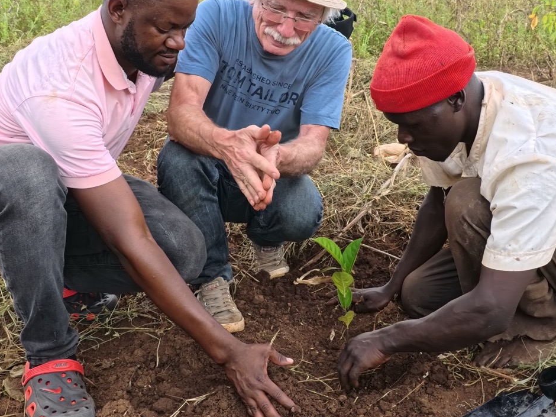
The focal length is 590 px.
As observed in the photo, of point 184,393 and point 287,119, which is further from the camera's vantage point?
point 287,119

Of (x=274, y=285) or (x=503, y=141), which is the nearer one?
(x=503, y=141)

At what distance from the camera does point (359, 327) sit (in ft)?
7.76

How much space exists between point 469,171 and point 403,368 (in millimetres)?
738

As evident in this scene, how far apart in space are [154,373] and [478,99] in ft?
4.68

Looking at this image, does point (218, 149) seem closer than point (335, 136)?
Yes

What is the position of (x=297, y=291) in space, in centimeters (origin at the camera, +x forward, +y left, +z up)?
(263, -9, -37)

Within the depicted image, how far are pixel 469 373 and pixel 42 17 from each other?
5010mm

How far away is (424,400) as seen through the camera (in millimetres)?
1965

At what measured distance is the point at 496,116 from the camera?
1.78m

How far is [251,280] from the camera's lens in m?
2.70

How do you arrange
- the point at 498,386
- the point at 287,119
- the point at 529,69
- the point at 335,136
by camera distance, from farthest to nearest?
the point at 529,69 → the point at 335,136 → the point at 287,119 → the point at 498,386

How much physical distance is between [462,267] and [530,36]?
4.01 metres

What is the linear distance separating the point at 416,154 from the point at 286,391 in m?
0.89

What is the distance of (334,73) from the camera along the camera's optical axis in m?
2.50

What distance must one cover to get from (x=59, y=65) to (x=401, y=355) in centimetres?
153

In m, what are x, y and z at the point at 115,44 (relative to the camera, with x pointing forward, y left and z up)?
(1.89, 0.52, 0.52)

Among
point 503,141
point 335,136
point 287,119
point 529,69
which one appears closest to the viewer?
point 503,141

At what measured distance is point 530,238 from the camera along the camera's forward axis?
1594 millimetres

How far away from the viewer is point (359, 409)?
1.93 metres

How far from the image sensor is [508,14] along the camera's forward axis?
4885 mm

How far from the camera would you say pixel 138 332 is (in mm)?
2336

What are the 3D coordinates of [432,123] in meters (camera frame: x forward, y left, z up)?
(1.75, -0.46, 0.25)
